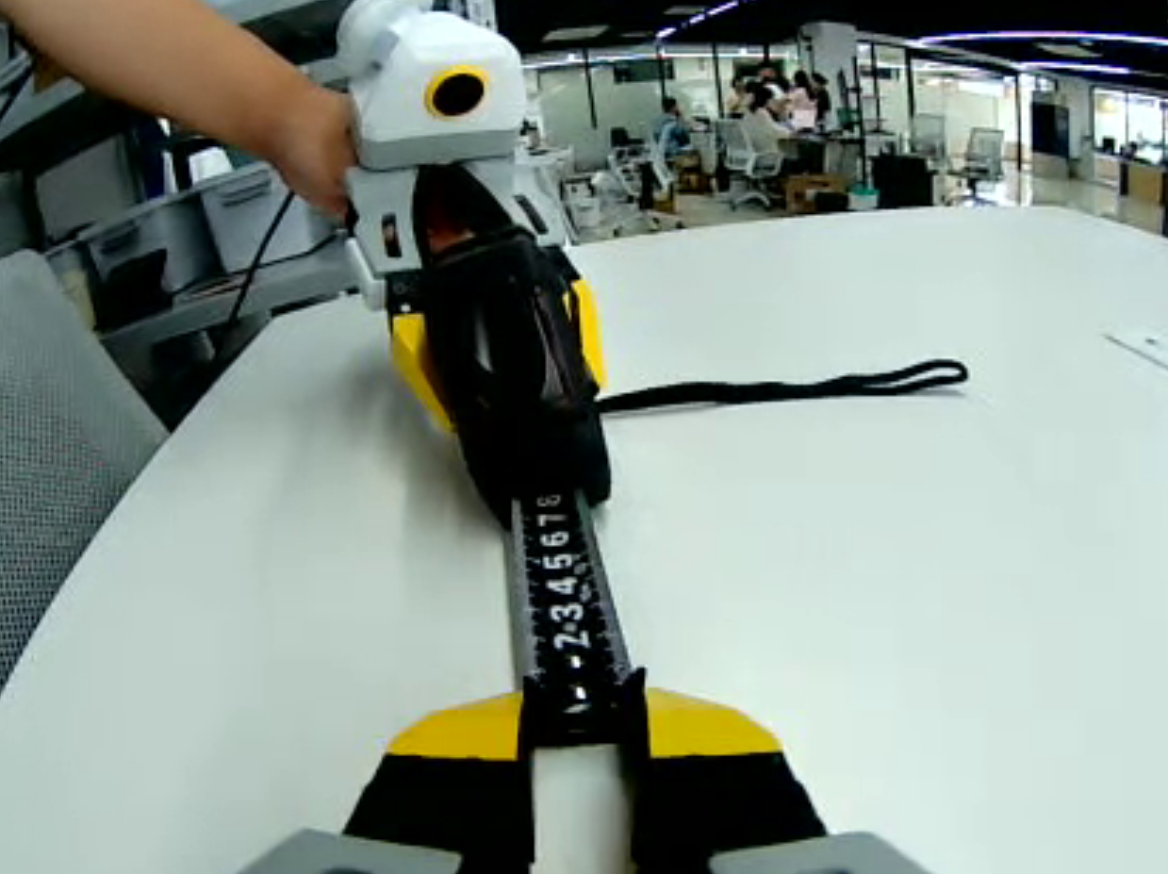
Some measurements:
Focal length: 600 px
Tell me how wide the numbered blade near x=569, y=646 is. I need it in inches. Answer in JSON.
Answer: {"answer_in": 0.9}
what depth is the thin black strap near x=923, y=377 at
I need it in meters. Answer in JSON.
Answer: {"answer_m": 0.253}
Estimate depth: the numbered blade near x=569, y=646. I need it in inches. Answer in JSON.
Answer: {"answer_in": 5.0}
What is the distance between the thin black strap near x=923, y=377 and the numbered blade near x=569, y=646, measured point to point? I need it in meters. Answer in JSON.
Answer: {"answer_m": 0.217}
